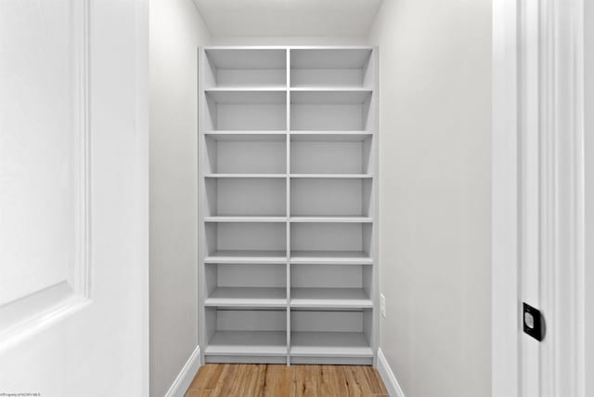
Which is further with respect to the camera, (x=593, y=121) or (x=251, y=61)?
(x=251, y=61)

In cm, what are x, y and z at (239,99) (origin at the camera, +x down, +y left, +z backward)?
(-76, 44, -275)

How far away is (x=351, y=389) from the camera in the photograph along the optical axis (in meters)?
2.16

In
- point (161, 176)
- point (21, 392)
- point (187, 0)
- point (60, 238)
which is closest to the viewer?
point (21, 392)

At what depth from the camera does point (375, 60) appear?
2473mm

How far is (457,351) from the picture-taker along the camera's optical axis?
125 cm

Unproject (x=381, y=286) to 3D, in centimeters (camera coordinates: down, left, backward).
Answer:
(58, -56, -237)

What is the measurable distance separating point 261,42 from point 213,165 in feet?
3.37

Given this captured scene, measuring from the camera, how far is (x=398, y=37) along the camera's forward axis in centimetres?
201

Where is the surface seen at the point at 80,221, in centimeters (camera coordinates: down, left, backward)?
(3, 32, -53)

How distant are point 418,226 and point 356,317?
1.47 metres

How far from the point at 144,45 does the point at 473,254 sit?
1.09 meters

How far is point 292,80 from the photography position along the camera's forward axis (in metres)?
2.90

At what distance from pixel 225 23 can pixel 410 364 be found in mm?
2469

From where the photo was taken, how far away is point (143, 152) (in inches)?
27.8

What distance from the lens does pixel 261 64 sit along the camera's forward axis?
2.78m

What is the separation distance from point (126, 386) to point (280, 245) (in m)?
2.24

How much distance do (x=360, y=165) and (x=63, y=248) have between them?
2.57m

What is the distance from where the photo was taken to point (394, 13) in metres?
2.07

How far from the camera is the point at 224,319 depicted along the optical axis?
9.46 ft

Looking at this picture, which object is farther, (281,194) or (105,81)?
(281,194)

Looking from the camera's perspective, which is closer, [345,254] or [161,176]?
[161,176]

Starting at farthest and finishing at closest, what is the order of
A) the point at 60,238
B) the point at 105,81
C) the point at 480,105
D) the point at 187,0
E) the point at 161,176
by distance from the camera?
the point at 187,0, the point at 161,176, the point at 480,105, the point at 105,81, the point at 60,238
